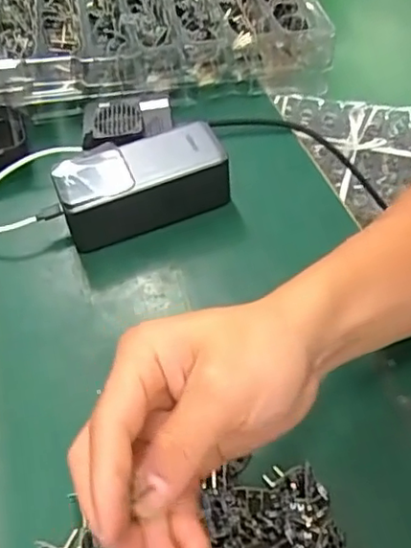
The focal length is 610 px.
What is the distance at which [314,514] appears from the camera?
1.137ft

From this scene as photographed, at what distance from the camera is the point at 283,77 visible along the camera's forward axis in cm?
55.8

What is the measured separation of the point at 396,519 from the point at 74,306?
0.239 metres

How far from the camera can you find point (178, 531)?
0.827 feet

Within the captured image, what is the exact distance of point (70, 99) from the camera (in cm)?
52.5

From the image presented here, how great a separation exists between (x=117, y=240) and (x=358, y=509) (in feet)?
0.798

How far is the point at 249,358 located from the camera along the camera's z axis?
264 mm

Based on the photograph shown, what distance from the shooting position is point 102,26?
0.554 metres

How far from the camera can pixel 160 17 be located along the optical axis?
0.565m

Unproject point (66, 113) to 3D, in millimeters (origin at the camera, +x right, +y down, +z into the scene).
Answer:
(-125, -144, 533)

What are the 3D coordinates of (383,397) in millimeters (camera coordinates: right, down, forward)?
(107, 74, 394)

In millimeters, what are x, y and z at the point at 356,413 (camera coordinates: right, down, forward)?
(90, 83, 389)

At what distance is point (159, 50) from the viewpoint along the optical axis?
1.779 ft

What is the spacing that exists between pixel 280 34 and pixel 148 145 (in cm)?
19.0

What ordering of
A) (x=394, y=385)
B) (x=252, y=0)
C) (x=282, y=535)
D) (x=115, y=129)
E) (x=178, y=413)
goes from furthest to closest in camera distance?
1. (x=252, y=0)
2. (x=115, y=129)
3. (x=394, y=385)
4. (x=282, y=535)
5. (x=178, y=413)

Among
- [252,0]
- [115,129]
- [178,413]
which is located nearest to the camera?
[178,413]

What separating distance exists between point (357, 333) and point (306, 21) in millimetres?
358

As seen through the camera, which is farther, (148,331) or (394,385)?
(394,385)

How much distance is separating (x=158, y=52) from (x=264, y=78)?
0.100m

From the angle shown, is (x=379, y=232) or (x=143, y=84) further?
(x=143, y=84)

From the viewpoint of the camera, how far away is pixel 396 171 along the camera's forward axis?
1117 mm

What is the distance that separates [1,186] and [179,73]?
18.5 cm

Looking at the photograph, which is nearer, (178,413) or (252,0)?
(178,413)
